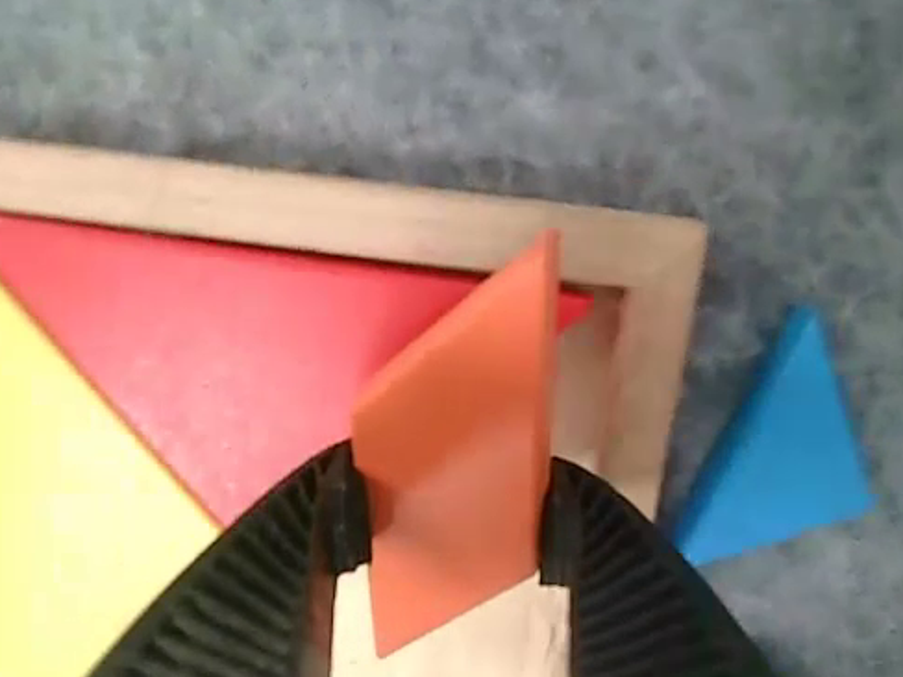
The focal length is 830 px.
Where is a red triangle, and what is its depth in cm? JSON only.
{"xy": [235, 354], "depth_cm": 13.1}
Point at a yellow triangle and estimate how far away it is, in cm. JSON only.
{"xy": [78, 522], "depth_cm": 14.0}
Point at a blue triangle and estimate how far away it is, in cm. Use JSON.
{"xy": [781, 474], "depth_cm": 13.6}
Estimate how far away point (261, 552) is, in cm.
10.1
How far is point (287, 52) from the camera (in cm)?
13.1
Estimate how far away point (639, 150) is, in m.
0.133
